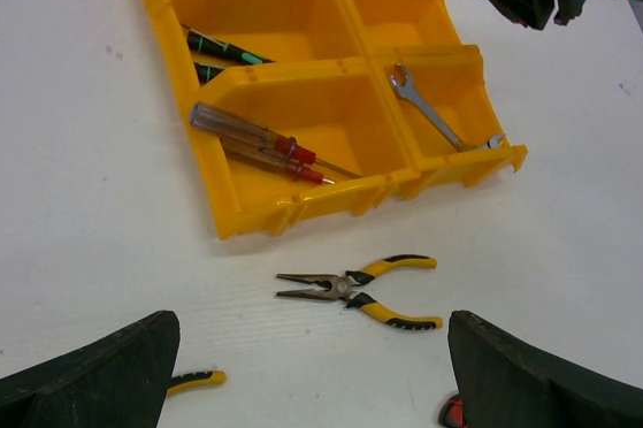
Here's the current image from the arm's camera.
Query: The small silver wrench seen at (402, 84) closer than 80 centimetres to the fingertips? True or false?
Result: True
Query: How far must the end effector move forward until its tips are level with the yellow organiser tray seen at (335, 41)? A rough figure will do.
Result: Around 38 centimetres
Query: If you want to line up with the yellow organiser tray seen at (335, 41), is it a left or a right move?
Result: Right
